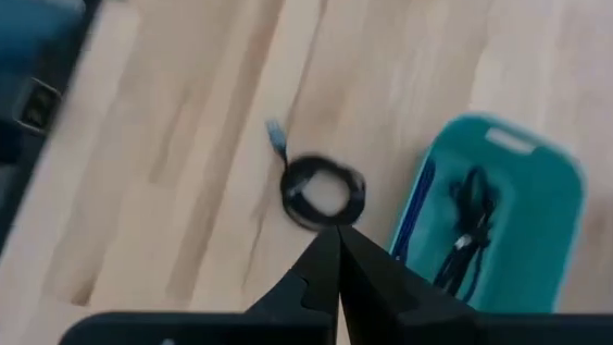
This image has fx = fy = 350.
[INFO] point (524,14) z distance from camera: 16.7 inches
[INFO] point (167,256) camera depth: 13.4 inches
[INFO] depth reading for point (338,260): 3.1 inches
[INFO] point (524,266) distance from viewpoint: 13.6 inches
[INFO] point (375,54) depth value: 15.6 inches
